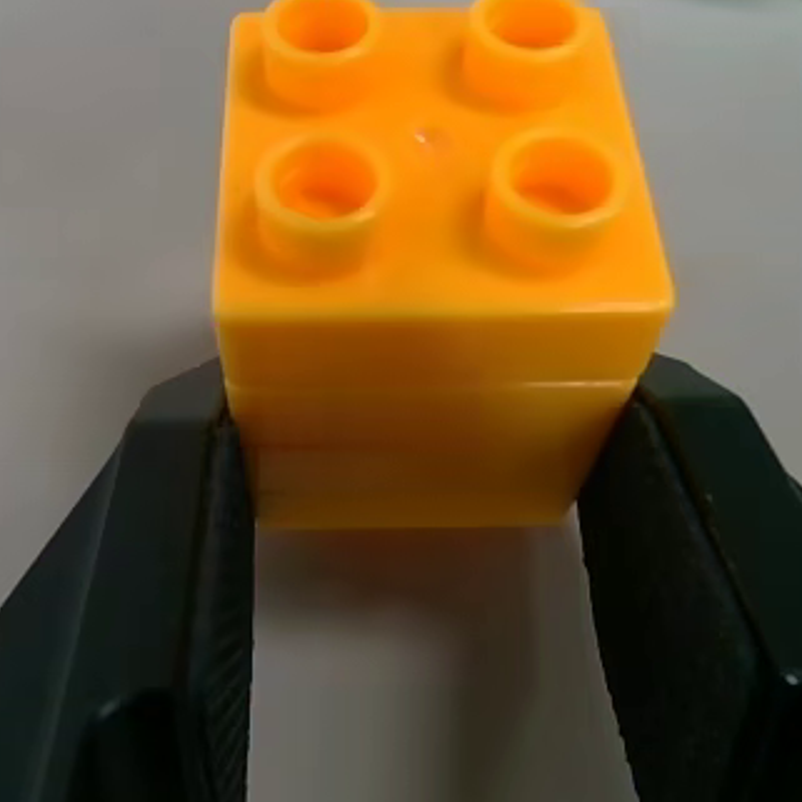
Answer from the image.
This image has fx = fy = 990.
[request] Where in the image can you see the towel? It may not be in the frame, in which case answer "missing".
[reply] missing
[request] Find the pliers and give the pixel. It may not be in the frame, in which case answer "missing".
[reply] missing
